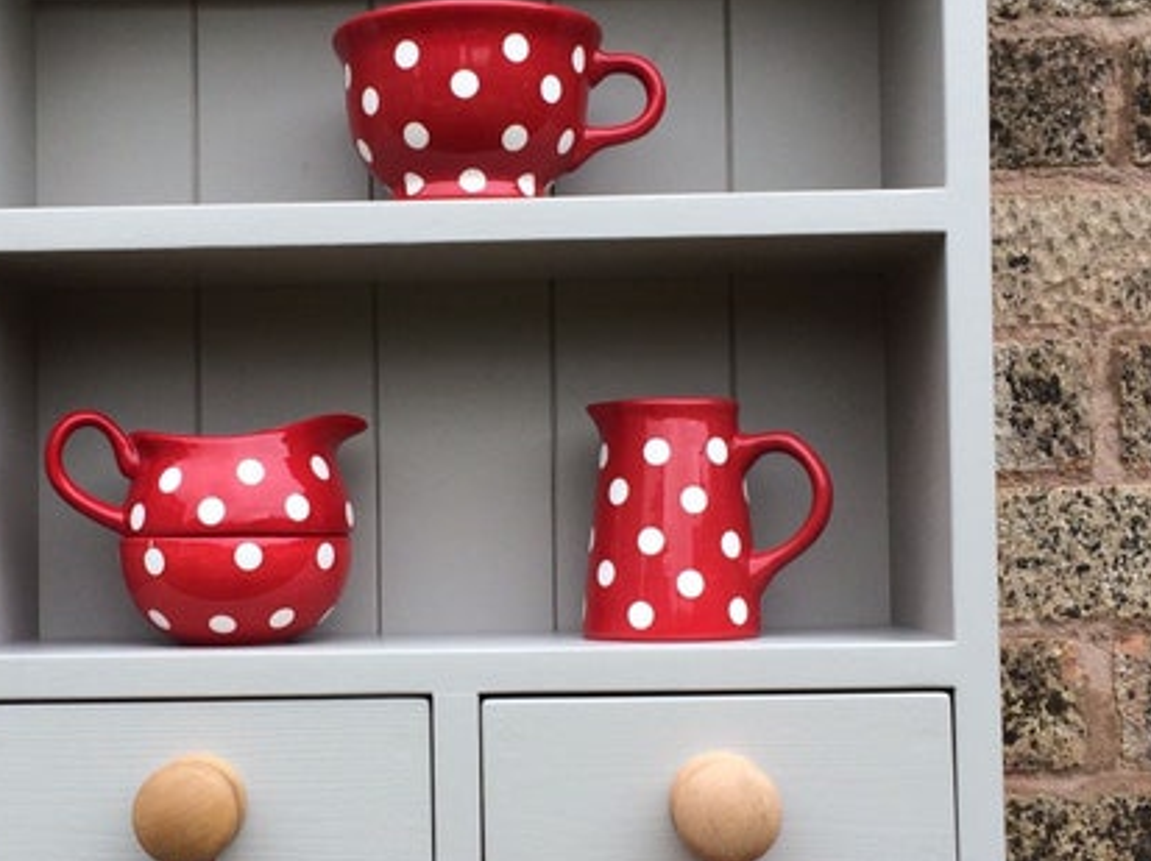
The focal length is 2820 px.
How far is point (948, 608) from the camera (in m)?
1.230
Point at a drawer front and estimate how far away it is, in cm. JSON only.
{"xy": [634, 759], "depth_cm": 122.2}
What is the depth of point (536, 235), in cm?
122.9
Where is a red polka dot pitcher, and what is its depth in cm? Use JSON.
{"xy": [224, 525], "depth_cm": 124.8}
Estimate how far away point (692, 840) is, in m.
1.194
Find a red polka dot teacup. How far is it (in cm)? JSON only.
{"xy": [480, 93], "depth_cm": 125.5}
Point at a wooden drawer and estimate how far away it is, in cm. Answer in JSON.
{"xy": [291, 817], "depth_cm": 122.4}
